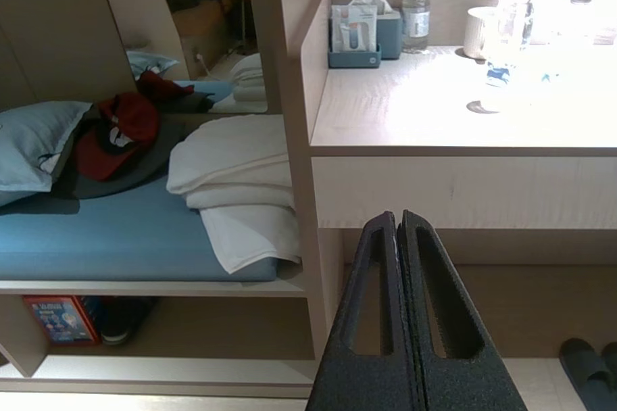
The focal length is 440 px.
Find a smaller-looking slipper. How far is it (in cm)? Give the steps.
Pixel: (589, 374)
Endpoints: (578, 393), (611, 374)
Size in pixels = sqrt((611 - 578)**2 + (393 - 374)**2) = 38 px
Physical size ~ 10.4 cm
Depth = focal length * physical size / size in pixels = 440 * 10.4 / 38 = 120.4 cm
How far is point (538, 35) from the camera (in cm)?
102.8
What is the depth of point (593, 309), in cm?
138.2
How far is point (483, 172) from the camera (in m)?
0.718
